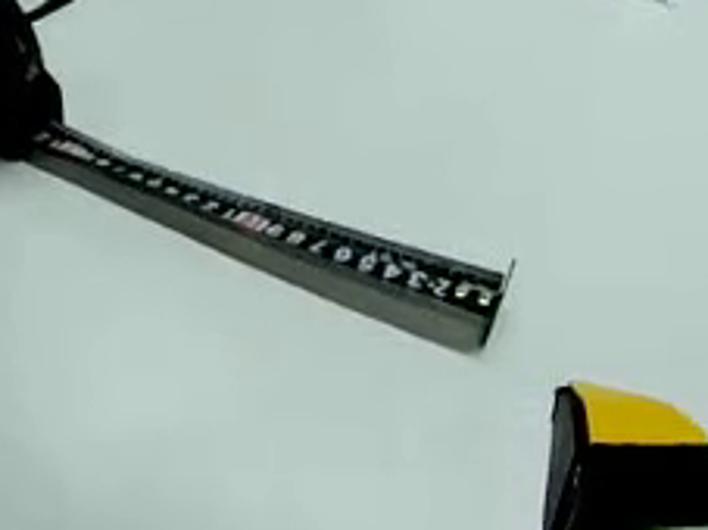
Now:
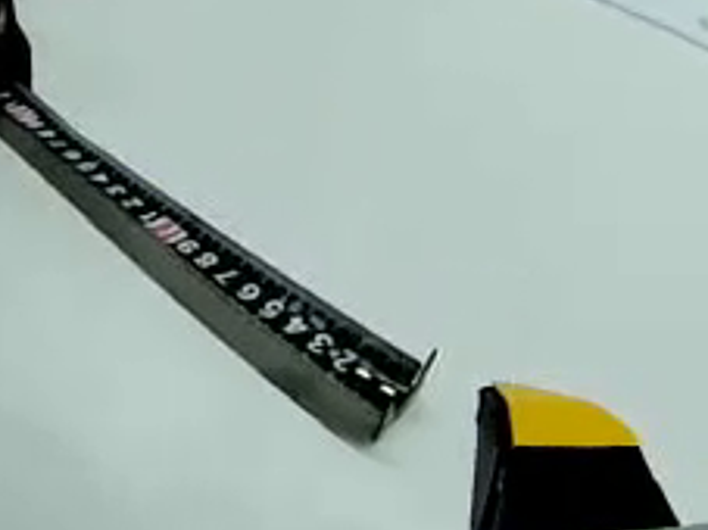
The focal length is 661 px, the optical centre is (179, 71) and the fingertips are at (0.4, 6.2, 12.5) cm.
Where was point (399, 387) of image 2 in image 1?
[491, 295]
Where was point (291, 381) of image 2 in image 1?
[395, 316]
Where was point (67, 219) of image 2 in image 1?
[148, 234]
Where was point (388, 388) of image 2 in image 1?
[483, 299]
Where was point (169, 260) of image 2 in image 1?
[260, 246]
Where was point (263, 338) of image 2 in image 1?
[364, 289]
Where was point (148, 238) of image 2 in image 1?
[233, 233]
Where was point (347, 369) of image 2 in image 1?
[446, 293]
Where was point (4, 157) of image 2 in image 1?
[64, 191]
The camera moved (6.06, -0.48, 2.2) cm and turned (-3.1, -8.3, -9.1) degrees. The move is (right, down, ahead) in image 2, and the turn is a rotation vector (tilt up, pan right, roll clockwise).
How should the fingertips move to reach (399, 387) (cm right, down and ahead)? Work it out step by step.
Match in image 1: (491, 295)
Lens distortion: too large to triangulate
Depth by eye: about 16.7 cm
Right of the camera: about 6.3 cm
Down from the camera: about 9.1 cm
Offset = (right, down, depth) - fingertips = (6.3, 9.1, 16.7) - (0.4, 6.2, 12.5) = (5.9, 2.9, 4.2) cm
Would the fingertips close on that exact spot? no
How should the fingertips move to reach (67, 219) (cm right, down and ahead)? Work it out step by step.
Match in image 1: (148, 234)
Lens distortion: small
With the camera's turn undone = (148, 234) rotated by (3.1, 8.3, 9.1) degrees = (221, 197)
Shift in x = 221 - 67 = 154 px
Pixels from centre = 221 - 179 = 42 px
Depth = (focal length * move right - pixels from centre * move ahead) / shift = (661 * 6.06 - 42 * 2.2) / 154 = (4005.66 - 92.4) / 154 = 3913.26 / 154 = 25.4 cm
Right of the camera: about -4.5 cm
Down from the camera: about 5.9 cm
Offset = (right, down, depth) - fingertips = (-4.5, 5.9, 25.4) - (0.4, 6.2, 12.5) = (-4.9, -0.3, 12.9) cm
Would the fingertips close on that exact spot? no
